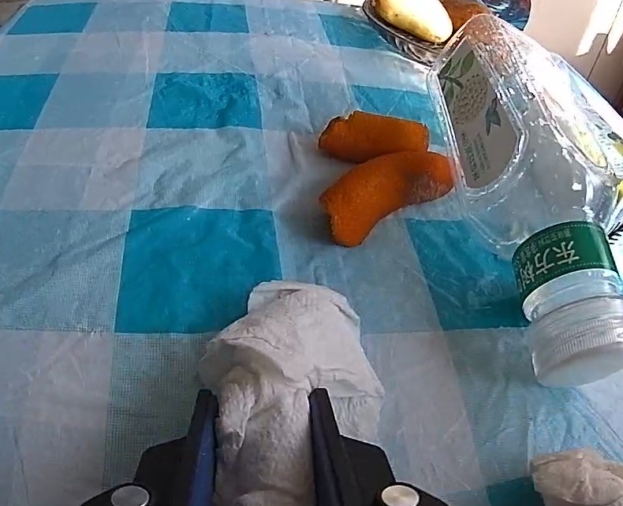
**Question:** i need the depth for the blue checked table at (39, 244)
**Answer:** Looks like 15.2 centimetres.

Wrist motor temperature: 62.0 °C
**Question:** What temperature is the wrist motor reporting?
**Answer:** The wrist motor is reporting 62.0 °C.

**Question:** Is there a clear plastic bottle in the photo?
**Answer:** Yes, there is.

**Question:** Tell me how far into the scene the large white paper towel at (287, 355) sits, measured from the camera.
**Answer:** I'd say 11.6 centimetres.

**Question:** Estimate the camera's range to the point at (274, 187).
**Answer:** The point at (274, 187) sits about 19.5 centimetres away.

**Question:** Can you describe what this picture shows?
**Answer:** A gripper is at a crumpled white tissue on a blue and white checked tablecloth, with orange peel pieces, an empty clear plastic bottle and a bowl of fruit further back.

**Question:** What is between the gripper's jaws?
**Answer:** A crumpled white tissue

